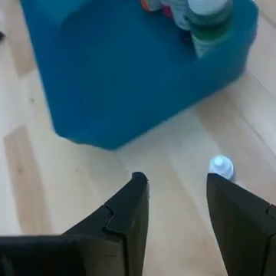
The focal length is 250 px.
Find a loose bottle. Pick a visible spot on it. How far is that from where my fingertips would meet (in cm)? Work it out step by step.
Where the fingertips would meet: at (178, 181), depth ≈ 10.9 cm
Loose bottle: at (220, 166), depth ≈ 18.3 cm
Ahead = object depth − fingertip depth = 18.3 − 10.9 = 7.4 cm
Right of the fingertips ≈ 3.8 cm
Down from the fingertips ≈ 0.2 cm
Distance = √(ahead² + right² + down²) = √(7.4² + 3.8² + 0.2²) = 8.3 cm
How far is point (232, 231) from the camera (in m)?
0.08
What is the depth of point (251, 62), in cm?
24.3
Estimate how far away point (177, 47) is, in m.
0.28
